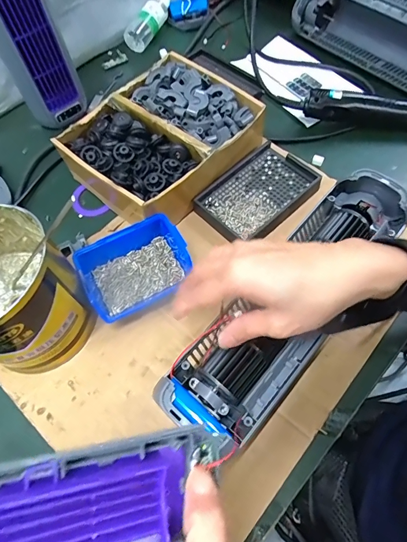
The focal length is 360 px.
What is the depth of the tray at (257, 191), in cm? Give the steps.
Edge pixels: (215, 229), (296, 162)
Physical span ≈ 13.1 cm
Span in the image = √((296 − 215)² + (229 − 162)²) = 105 px
Distance from the camera = focal length × physical span ÷ span in the image = 360 × 13.1 ÷ 105 = 44.9 cm
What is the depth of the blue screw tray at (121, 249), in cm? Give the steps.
Edge pixels: (85, 291), (187, 245)
Physical span ≈ 12.1 cm
Span in the image = √((187 − 85)² + (291 − 245)²) = 112 px
Distance from the camera = focal length × physical span ÷ span in the image = 360 × 12.1 ÷ 112 = 38.9 cm
